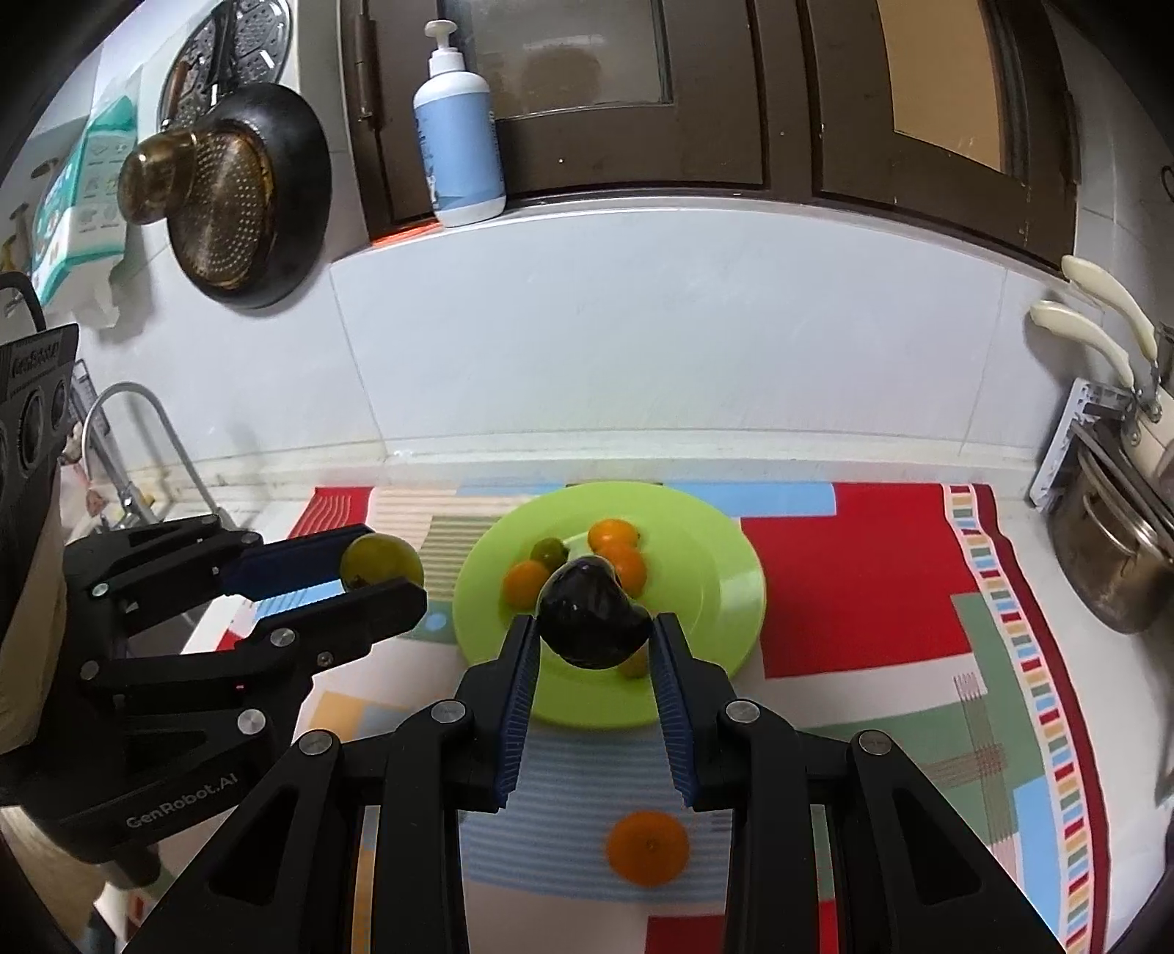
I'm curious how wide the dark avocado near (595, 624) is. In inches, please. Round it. Approximately 1 in
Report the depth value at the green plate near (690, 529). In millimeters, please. Approximately 347 mm
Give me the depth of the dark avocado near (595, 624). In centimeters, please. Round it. Approximately 11 cm
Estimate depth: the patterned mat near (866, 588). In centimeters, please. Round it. Approximately 30 cm
